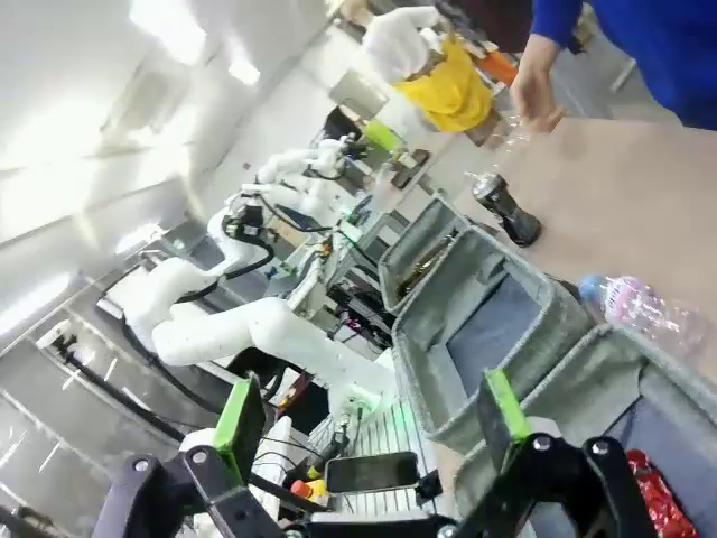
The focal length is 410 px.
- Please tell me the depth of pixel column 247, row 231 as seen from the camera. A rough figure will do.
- Around 42 inches.
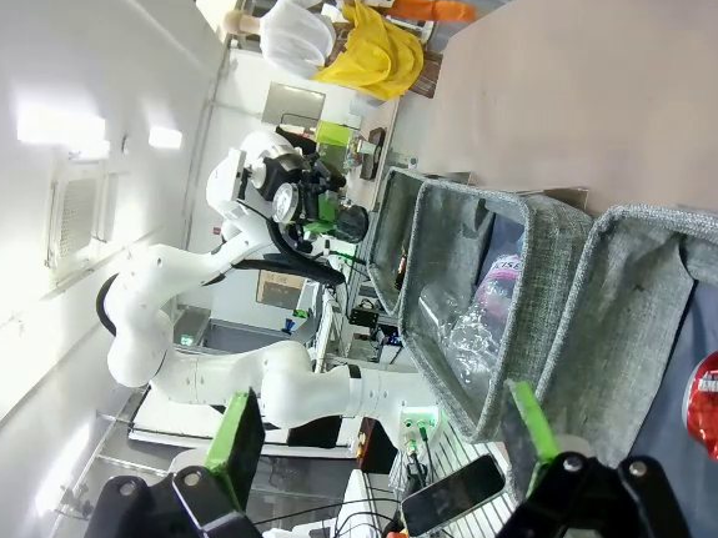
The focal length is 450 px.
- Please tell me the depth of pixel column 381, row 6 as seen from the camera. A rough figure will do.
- Around 95 inches.
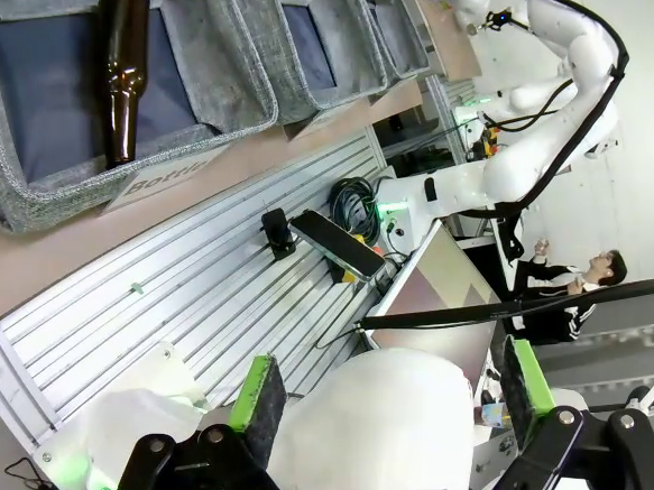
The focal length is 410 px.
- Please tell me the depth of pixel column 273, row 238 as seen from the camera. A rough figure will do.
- Around 28 inches.
